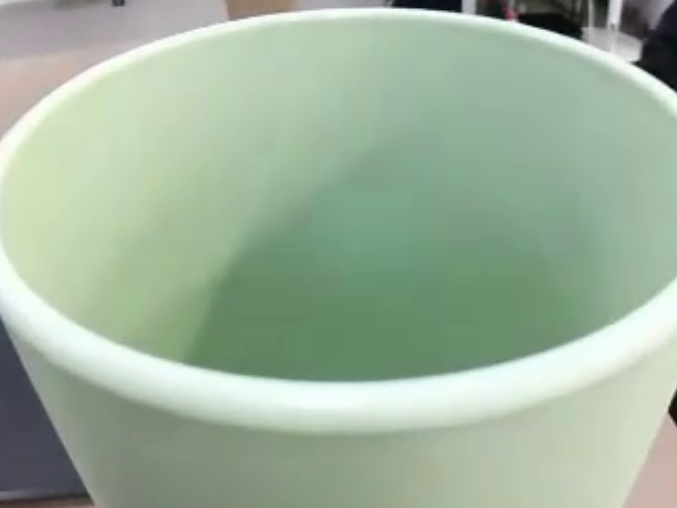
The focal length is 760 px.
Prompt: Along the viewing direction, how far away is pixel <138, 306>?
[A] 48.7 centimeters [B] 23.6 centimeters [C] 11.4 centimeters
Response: C

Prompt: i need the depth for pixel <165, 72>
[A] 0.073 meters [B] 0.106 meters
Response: B

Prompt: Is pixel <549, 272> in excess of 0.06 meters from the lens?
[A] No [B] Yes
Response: B

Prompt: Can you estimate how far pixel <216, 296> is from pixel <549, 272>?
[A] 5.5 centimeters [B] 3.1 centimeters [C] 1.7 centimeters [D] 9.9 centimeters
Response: A

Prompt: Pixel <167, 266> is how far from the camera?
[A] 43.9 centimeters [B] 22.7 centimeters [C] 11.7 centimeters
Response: C

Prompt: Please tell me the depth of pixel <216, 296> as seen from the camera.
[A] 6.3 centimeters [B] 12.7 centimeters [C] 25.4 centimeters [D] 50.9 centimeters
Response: B

